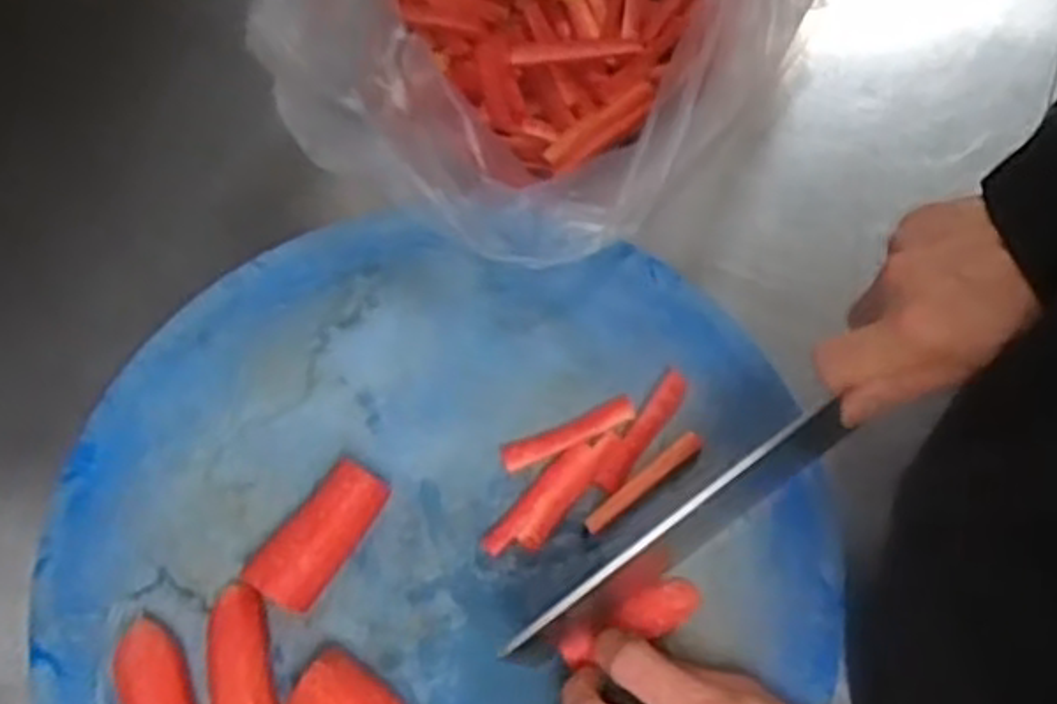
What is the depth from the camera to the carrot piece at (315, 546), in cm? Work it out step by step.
Opposite edges: (375, 473), (265, 602)
Real span parallel to the image plane ≈ 8.6 cm
Apparent span = √((375 - 265)² + (602 - 473)²) = 170 px
Focal length ≈ 1110 px
Distance = focal length · real span / apparent span = 1110 · 8.6 / 170 = 56.2 cm
